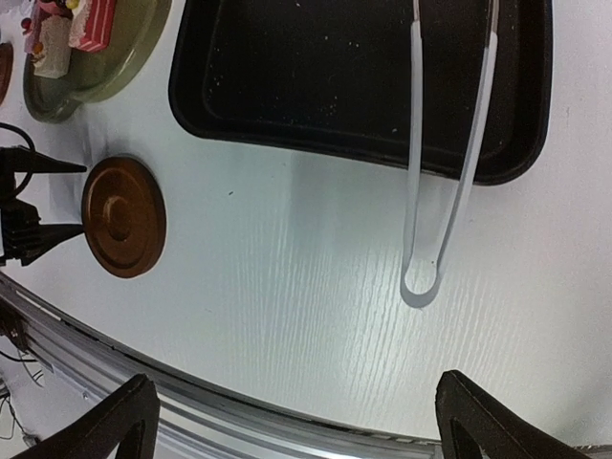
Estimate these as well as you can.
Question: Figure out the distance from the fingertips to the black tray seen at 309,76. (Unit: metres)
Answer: approximately 0.184 m

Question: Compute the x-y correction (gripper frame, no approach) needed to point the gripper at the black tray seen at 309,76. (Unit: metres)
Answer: right 0.009 m, up 0.090 m

